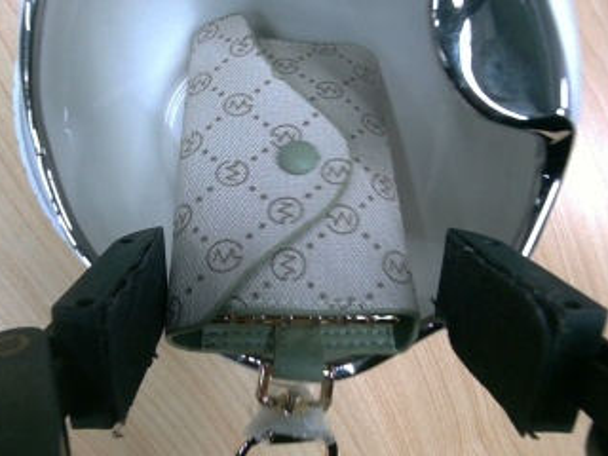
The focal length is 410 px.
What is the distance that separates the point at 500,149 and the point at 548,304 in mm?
48

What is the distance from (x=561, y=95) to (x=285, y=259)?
0.197ft

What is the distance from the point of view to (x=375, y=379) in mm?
222

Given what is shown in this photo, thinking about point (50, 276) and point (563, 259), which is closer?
point (50, 276)

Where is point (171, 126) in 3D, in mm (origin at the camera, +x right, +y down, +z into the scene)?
(-52, -40, 159)

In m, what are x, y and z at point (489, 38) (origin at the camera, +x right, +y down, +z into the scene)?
(0.034, -0.035, 0.078)

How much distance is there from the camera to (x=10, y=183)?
0.151 m

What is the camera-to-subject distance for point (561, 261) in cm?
25.3

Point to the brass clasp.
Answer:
(289, 394)

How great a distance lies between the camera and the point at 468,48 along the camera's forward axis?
0.255 feet

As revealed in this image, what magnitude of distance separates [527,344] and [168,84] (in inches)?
5.52

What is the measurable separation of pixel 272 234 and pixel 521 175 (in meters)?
0.060

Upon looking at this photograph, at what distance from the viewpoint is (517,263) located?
79mm

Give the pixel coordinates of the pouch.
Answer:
(289, 190)

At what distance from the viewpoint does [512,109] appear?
0.079m

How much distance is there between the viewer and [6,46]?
14.5cm

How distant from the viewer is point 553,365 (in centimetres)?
6.7

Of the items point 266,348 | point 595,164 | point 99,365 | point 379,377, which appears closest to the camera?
point 99,365

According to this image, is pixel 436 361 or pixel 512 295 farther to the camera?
pixel 436 361
